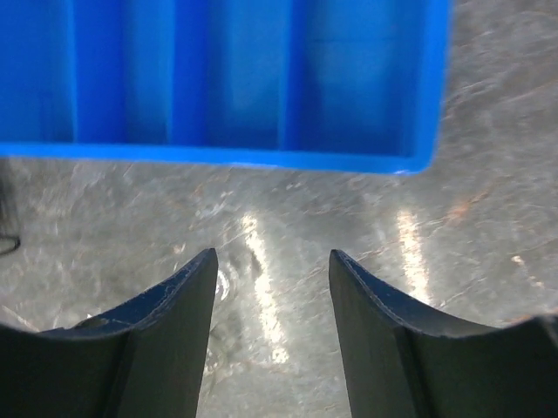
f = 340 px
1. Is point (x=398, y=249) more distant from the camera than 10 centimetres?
Yep.
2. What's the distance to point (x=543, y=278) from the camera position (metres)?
Approx. 0.255 metres.
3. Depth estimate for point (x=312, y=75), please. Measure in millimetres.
Approx. 274 millimetres.
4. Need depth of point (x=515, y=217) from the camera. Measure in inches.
Approx. 10.0 inches.
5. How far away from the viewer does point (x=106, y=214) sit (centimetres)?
Approx. 33.9 centimetres.
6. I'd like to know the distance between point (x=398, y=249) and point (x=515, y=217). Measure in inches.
Approx. 3.5 inches.
